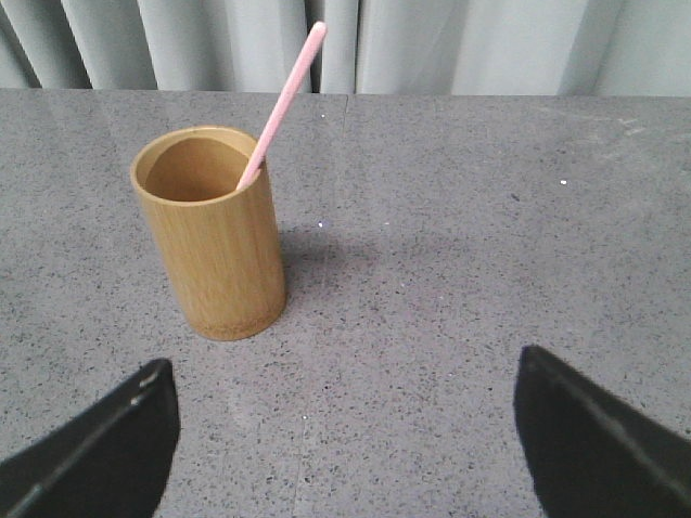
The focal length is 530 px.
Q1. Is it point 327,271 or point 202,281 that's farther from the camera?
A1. Point 327,271

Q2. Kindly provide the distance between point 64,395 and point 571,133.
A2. About 521mm

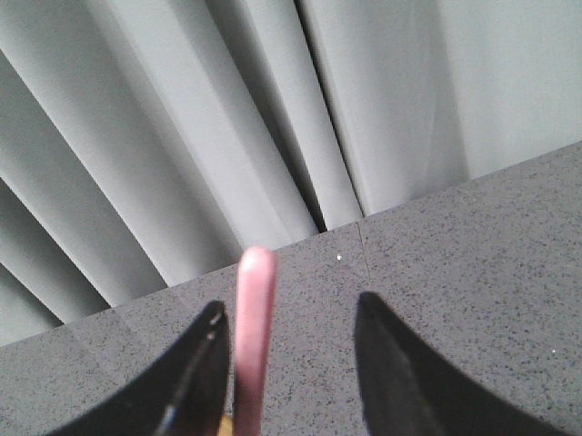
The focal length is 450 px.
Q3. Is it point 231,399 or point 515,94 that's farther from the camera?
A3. Point 515,94

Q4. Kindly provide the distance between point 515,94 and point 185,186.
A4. About 347mm

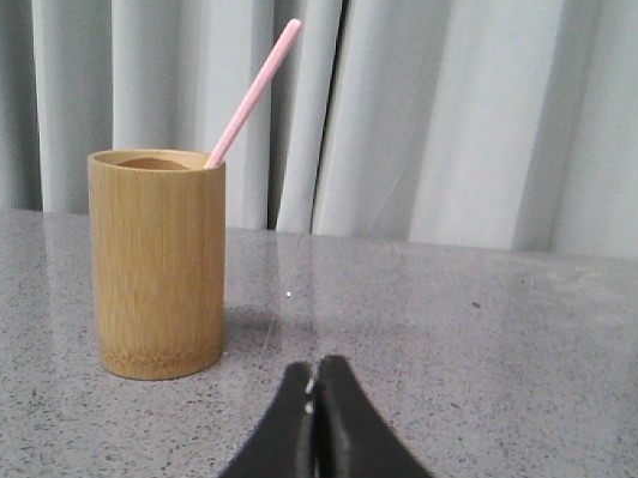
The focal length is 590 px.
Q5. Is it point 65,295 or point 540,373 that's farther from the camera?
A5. Point 65,295

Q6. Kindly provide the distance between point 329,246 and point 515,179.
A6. About 225mm

